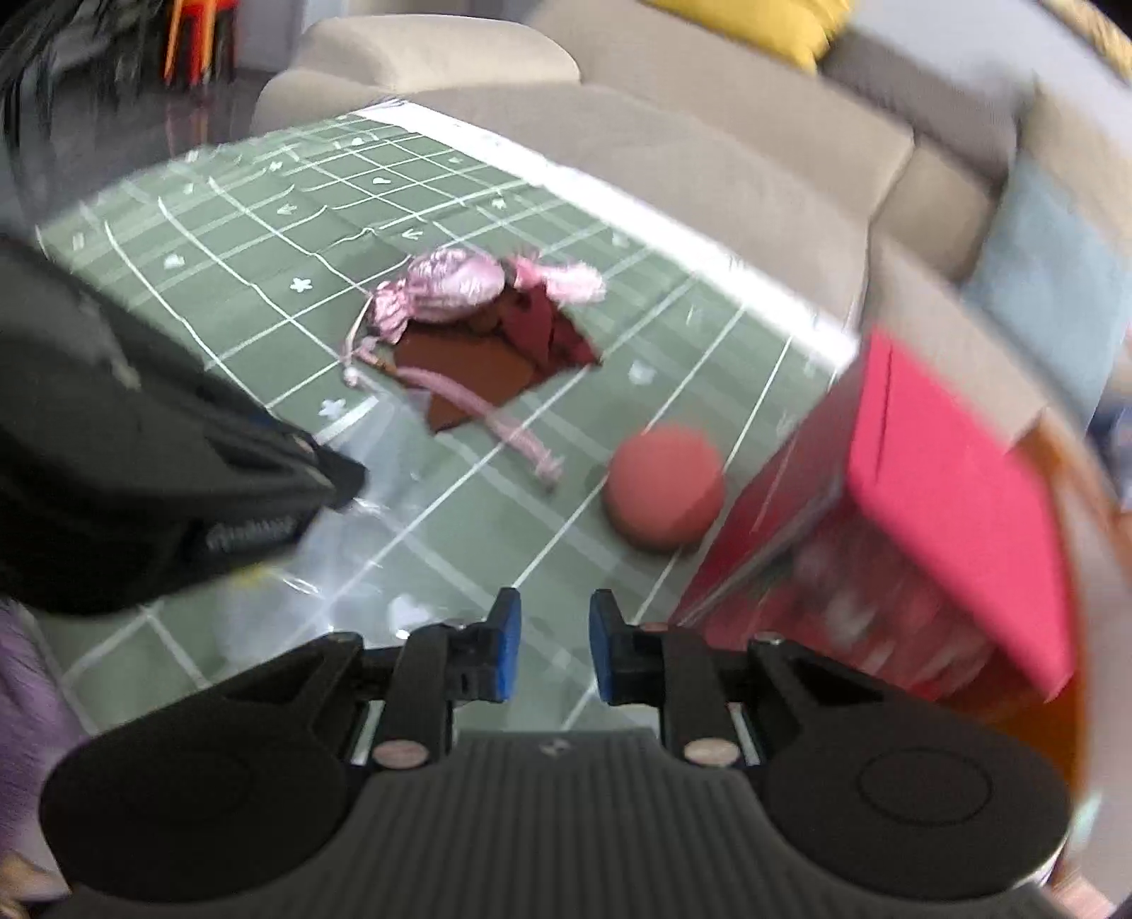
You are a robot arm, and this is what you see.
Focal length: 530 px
[request] will need to grip the coral ball seen at <666, 473>, how wide is it
Answer in m. A rough figure will do. Digits only.
[reply] 0.05
[request] Give the depth of the coral ball seen at <666, 473> relative to the camera. Answer in m. A rough figure will do. Digits only.
[reply] 0.21
